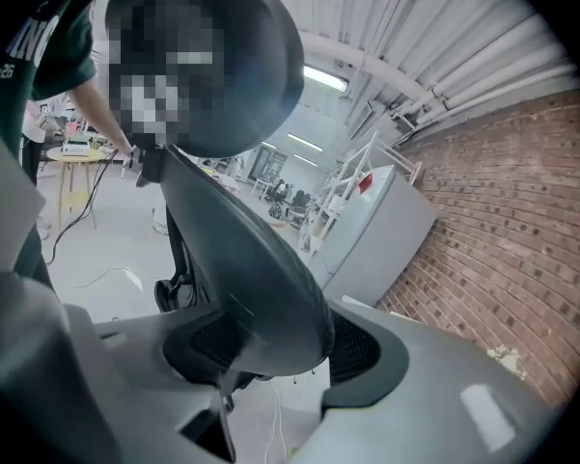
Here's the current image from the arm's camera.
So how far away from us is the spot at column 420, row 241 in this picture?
About 0.91 m

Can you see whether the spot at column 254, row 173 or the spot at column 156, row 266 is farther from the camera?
The spot at column 254, row 173

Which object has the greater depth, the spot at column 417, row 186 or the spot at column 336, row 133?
The spot at column 336, row 133

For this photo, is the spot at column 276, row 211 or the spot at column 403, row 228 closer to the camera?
The spot at column 403, row 228

